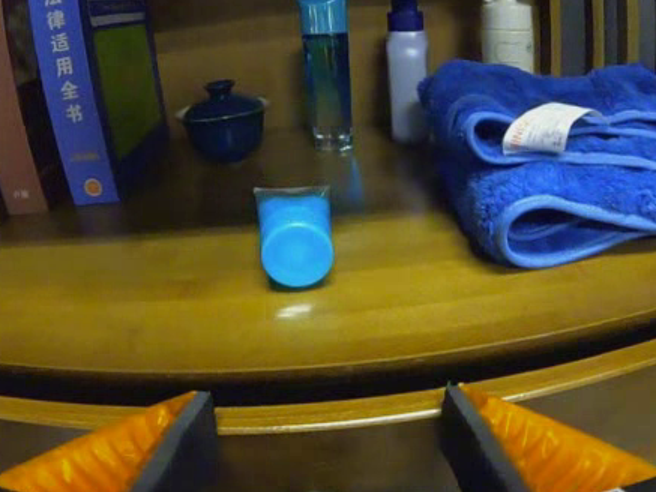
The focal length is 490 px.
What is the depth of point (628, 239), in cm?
19.9
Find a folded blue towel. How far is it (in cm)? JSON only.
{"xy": [590, 179], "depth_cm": 19.1}
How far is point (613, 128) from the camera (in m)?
0.21
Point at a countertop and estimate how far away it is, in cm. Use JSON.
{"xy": [104, 306], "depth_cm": 20.5}
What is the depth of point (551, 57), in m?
0.42
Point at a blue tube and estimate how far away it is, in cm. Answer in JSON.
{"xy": [294, 233], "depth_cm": 20.3}
